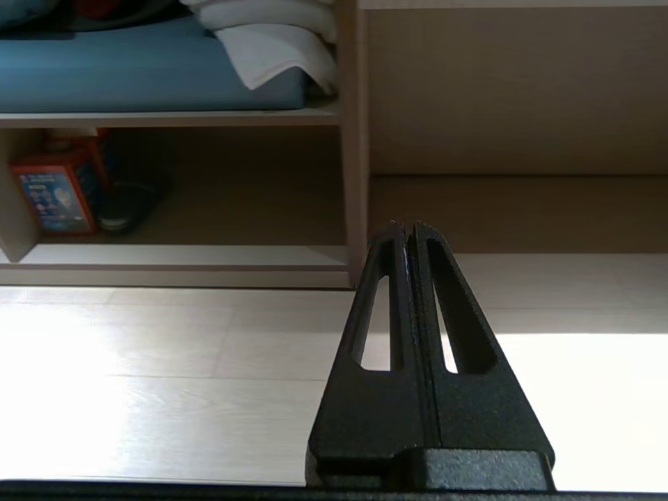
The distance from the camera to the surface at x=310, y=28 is 87 cm.
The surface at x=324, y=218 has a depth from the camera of 117 cm.
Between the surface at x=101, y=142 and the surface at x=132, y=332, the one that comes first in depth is the surface at x=132, y=332.
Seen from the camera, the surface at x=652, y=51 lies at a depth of 115 cm.
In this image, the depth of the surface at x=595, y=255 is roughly 110 cm.
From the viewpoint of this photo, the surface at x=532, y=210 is 126 cm away.
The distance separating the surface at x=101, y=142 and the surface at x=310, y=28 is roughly 66 cm.
